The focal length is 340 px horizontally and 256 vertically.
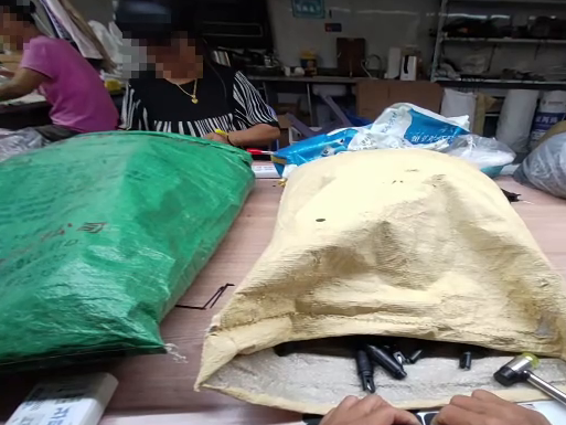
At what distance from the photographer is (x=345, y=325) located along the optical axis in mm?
378

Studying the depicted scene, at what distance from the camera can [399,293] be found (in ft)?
1.290

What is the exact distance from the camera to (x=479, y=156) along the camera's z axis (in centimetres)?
97.1

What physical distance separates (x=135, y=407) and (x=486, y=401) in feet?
1.189

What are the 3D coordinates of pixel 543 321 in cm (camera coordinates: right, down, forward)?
(31.8, 17.1, 33.9)

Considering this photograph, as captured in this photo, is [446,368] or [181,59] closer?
[446,368]

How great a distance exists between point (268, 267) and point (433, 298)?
20.3cm

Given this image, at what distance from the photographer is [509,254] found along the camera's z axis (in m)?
0.391

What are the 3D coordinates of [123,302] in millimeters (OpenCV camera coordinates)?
(-152, 119, 373)

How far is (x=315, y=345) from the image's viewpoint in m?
0.401

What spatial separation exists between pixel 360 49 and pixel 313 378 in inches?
171.72

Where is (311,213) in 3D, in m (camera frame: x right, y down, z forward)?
(0.036, 0.001, 0.447)

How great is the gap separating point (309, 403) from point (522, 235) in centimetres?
37.2

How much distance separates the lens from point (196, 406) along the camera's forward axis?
354mm

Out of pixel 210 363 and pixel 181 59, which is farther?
pixel 181 59

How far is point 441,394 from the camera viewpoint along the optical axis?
29.9 centimetres

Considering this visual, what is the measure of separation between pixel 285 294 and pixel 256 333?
0.066m

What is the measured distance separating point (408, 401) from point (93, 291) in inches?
13.93

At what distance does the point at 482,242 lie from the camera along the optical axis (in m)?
0.419

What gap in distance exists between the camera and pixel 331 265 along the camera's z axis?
402 mm
